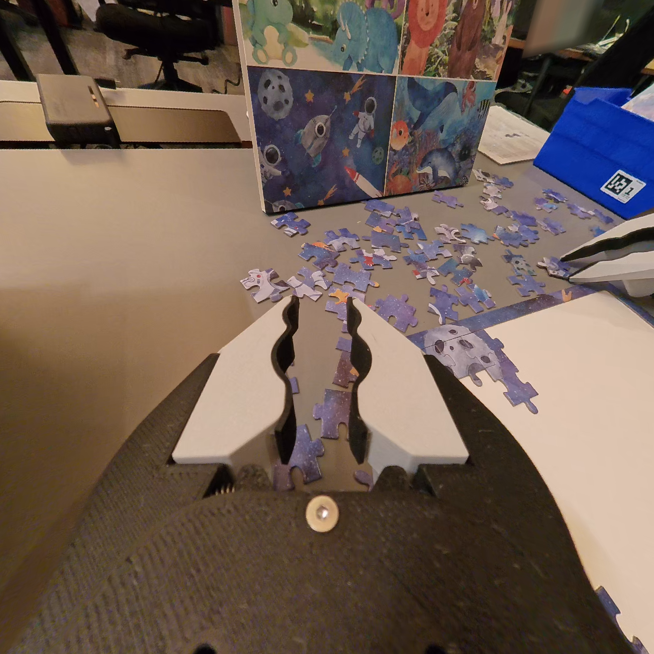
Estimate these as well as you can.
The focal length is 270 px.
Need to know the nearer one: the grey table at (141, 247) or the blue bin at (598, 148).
The grey table.

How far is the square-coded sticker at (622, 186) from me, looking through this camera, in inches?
15.9 inches.

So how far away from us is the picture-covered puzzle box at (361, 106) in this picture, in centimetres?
26.7 centimetres.

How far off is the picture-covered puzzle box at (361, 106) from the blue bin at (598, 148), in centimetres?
40.2 centimetres.

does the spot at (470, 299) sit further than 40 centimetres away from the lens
No.

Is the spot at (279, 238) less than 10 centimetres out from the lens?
No.

